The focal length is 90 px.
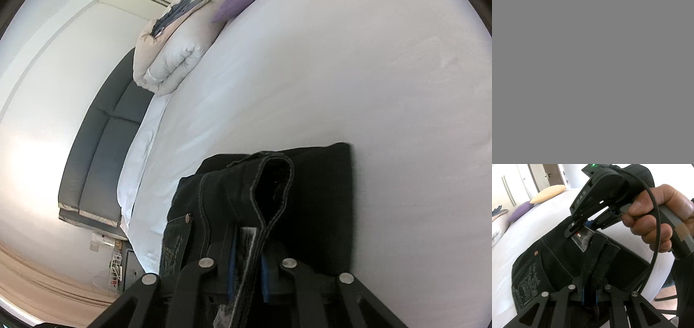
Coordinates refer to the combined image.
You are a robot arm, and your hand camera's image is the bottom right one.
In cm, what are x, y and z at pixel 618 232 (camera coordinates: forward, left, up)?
(20.1, -5.9, 3.1)

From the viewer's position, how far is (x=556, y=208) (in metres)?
0.444

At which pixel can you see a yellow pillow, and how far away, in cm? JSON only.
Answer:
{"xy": [548, 194], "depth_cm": 64.0}

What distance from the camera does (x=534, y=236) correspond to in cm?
28.7

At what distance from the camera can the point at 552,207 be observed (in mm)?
472

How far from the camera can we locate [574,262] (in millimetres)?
142

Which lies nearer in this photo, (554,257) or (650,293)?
(650,293)

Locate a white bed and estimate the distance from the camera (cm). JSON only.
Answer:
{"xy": [521, 229], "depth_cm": 40.2}

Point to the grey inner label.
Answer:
(584, 238)

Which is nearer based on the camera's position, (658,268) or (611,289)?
(611,289)

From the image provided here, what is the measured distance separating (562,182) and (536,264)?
9.522ft

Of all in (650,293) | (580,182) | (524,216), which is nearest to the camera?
(650,293)

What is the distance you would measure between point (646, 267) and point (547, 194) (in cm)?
88.6

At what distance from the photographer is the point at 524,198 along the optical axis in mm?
1496

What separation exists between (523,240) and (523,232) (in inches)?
3.95

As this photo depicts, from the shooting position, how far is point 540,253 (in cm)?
16.1

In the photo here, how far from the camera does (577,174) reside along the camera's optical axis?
66.45 inches

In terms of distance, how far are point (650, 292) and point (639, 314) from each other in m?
0.084

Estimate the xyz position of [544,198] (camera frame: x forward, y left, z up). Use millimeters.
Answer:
(645, 447, 443)

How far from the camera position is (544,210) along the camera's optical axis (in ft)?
1.613
